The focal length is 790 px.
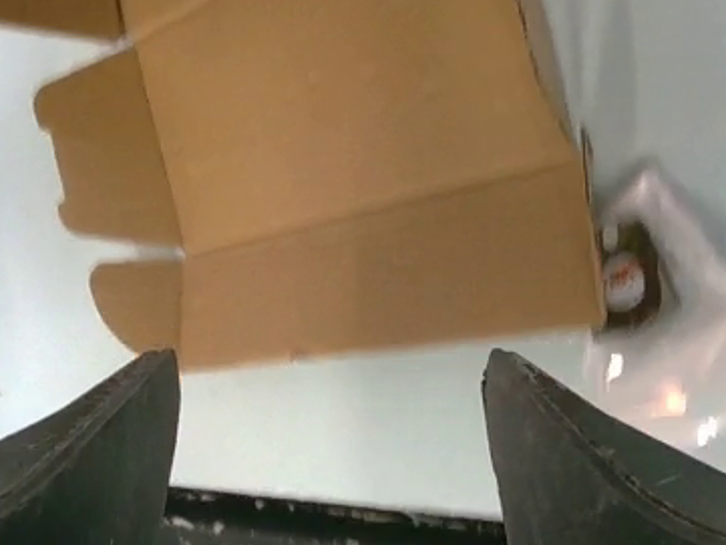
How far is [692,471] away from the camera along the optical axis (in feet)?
0.299

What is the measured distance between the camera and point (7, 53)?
1.268ft

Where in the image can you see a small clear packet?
(650, 270)

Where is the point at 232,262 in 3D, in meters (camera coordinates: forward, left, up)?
(0.313, 0.053, 0.005)

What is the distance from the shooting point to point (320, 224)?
288 millimetres

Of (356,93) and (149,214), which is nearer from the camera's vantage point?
(356,93)

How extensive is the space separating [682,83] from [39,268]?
32.5 cm

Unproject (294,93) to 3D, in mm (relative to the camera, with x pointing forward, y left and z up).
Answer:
(286, 26, 66)

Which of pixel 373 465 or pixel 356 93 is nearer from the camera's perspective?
pixel 356 93

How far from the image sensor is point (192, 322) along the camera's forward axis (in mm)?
325

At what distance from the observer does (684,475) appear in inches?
3.51

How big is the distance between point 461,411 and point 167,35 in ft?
0.615

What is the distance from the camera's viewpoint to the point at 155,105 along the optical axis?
32.6 cm

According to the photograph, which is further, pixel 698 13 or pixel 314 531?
pixel 314 531

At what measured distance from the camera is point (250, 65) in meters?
0.295

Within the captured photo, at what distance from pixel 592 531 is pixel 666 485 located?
12 mm

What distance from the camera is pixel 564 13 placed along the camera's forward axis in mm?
227
